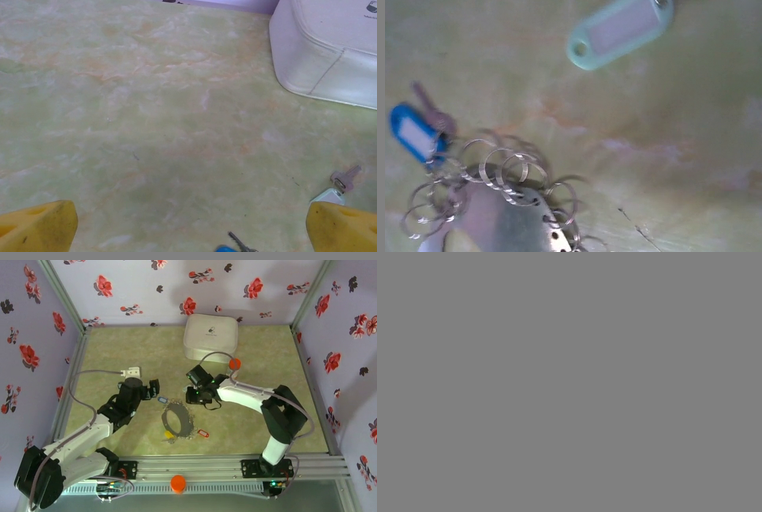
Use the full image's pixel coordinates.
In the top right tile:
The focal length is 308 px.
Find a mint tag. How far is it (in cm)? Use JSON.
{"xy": [622, 25], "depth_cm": 13.2}
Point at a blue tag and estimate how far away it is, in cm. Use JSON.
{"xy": [413, 132], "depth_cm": 17.9}
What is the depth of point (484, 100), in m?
0.16
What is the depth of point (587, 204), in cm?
15.1
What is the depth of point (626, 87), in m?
0.14
